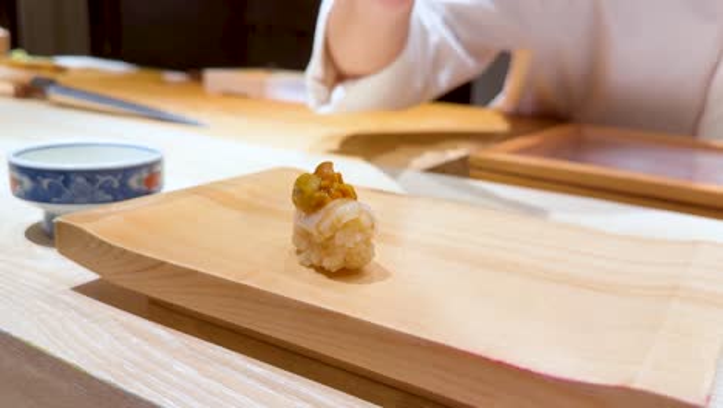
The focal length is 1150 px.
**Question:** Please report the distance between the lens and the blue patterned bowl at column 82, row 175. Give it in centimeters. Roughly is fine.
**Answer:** 62 centimeters.

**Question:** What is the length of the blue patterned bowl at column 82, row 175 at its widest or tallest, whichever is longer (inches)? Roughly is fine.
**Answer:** 3 inches.

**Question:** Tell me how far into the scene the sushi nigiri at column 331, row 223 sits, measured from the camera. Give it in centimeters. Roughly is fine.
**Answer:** 55 centimeters.

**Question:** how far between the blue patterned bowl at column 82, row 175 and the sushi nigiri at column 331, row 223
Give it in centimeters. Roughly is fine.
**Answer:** 15 centimeters.

